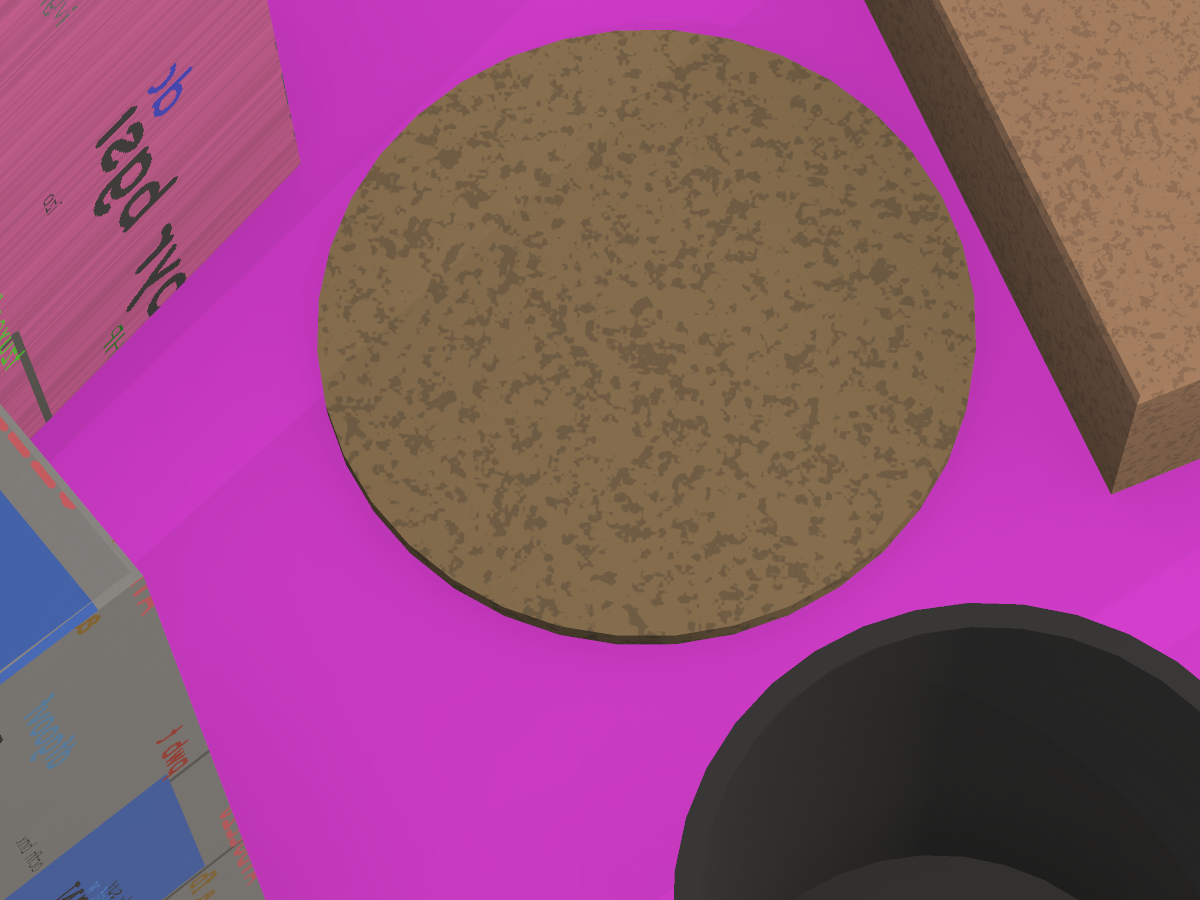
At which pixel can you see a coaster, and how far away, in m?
(646, 336), 0.585 m

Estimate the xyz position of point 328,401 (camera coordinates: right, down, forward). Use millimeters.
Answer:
(-40, -7, 583)

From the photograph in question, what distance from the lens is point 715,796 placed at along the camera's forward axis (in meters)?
0.456

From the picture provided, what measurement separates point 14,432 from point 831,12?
0.263 meters

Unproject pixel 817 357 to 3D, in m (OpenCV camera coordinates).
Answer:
(0.032, -0.014, 0.584)

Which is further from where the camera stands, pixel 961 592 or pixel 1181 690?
pixel 961 592

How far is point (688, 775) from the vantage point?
56.5 centimetres

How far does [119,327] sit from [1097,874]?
16.5cm

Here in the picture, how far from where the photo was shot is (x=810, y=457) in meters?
0.578

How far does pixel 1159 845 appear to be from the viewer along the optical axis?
1.664 feet

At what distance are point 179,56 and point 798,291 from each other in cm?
10.4

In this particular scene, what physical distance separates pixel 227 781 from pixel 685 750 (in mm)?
66

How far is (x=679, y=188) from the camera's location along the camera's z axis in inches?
23.39

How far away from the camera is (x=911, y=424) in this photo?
58.0 cm

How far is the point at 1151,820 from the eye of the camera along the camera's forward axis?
50.3 cm

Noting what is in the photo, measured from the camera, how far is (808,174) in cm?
59.5
